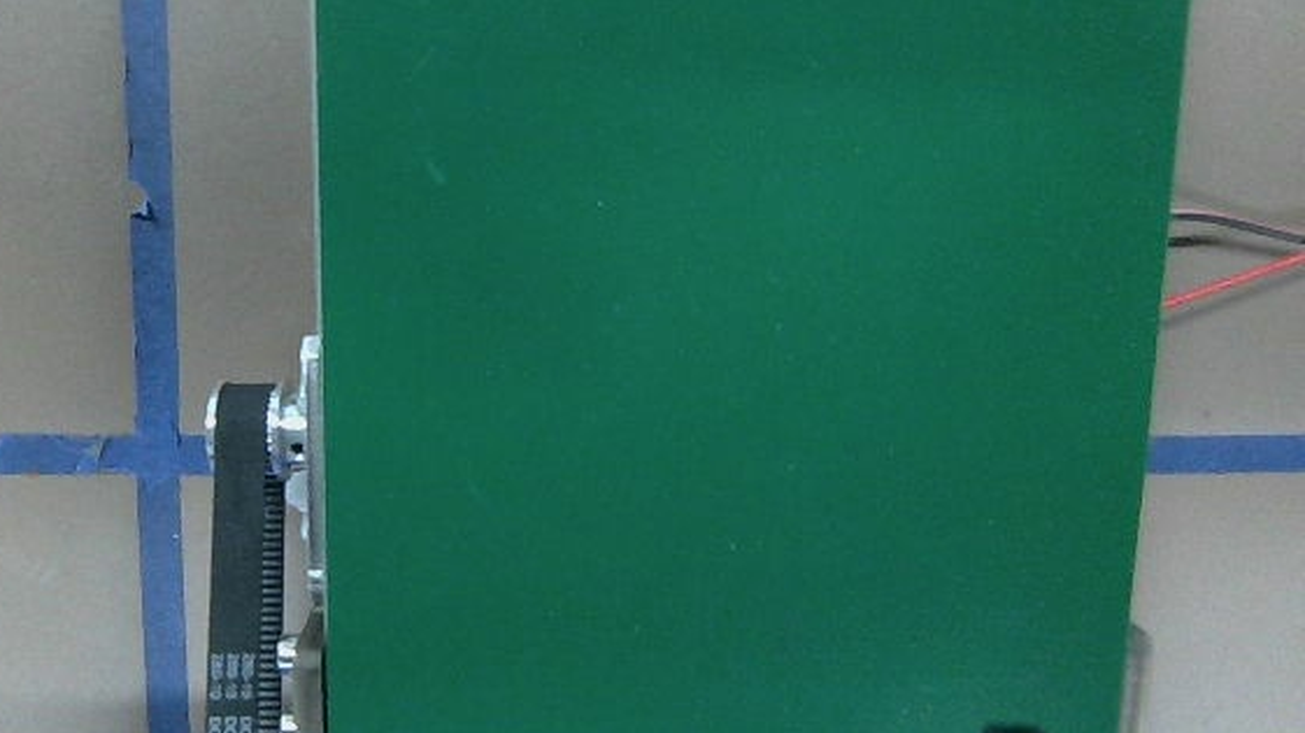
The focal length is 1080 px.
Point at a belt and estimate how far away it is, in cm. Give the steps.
Location: (747, 275)
Endpoints: (324, 367), (1152, 367)
Size in pixels = 1152 − 324 = 828 px
Physical size ≈ 14.8 cm
Distance from the camera = focal length × physical size / size in pixels = 1080 × 14.8 / 828 = 19.3 cm
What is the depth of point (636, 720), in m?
0.201
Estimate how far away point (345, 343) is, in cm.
18.7
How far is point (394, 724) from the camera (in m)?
0.198
